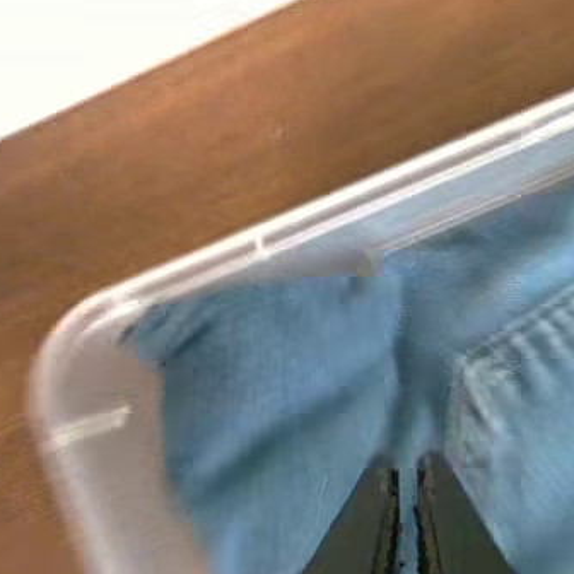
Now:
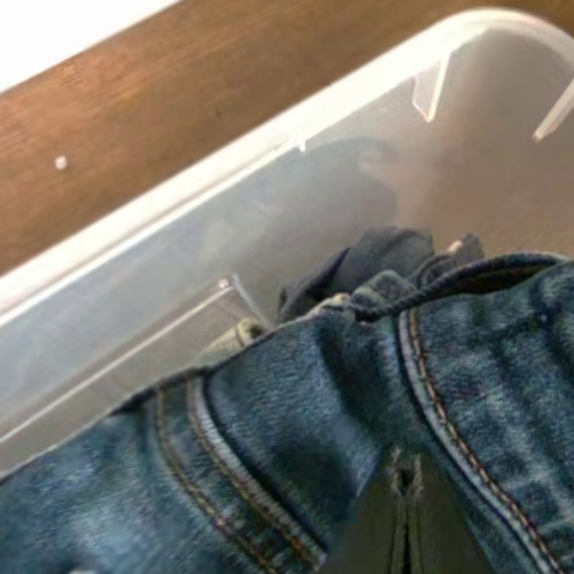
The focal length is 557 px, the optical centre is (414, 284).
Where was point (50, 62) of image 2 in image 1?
out of view
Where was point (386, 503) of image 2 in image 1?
on the gripper
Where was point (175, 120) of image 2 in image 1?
out of view
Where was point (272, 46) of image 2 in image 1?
out of view
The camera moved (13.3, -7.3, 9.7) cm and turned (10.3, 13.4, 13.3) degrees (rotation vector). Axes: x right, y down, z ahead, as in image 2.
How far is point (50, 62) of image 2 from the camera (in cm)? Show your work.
Match in image 1: out of view, so can't triangulate
Depth by eye ≈ 26.1 cm
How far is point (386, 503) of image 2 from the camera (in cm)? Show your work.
Match in image 1: it moves with the camera, so can't triangulate
Depth by eye ≈ 7.4 cm
